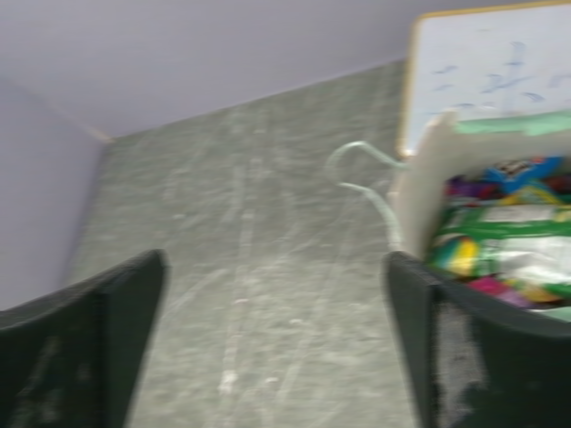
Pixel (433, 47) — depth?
Its depth is about 20.9 inches.

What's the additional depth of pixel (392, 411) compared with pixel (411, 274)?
14.3 inches farther.

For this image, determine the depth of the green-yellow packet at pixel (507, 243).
Approximately 13.1 inches.

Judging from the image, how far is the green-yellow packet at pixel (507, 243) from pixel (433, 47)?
They're about 13.2 inches apart.

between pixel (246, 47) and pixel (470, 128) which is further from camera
Pixel (246, 47) is further.

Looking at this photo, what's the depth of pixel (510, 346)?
Its depth is about 2.6 inches.

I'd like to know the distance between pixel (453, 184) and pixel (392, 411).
That's roughly 11.8 inches.

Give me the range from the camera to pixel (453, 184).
About 17.3 inches from the camera.

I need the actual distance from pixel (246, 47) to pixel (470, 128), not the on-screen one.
It comes to 20.1 inches.

